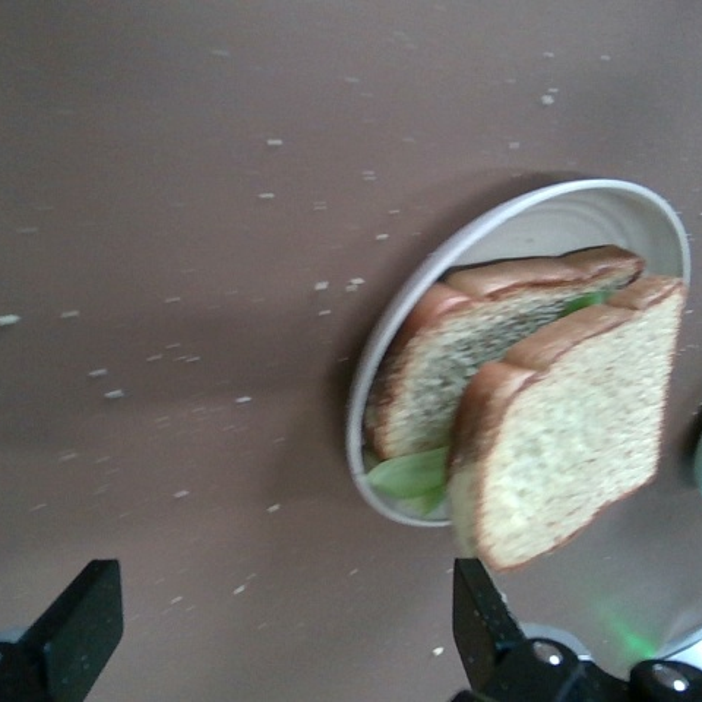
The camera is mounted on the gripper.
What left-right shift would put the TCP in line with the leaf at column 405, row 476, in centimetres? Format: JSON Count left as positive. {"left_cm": -5.0}
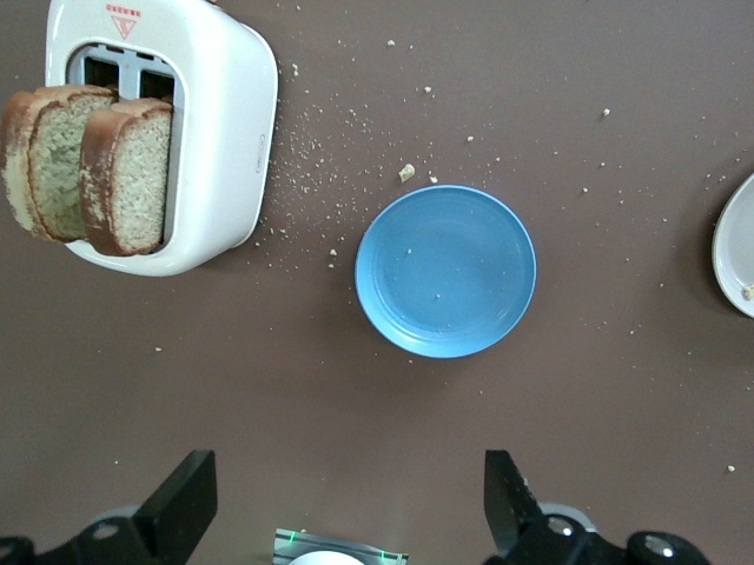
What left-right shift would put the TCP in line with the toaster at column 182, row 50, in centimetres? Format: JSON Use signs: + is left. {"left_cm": 13.0}
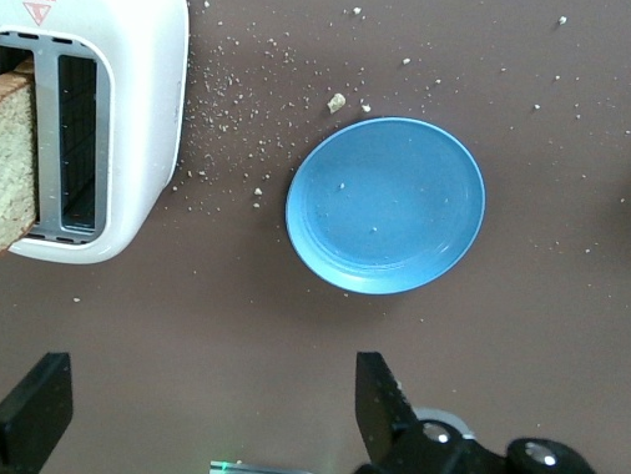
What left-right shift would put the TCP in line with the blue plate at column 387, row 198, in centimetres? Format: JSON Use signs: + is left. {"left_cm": -15.6}
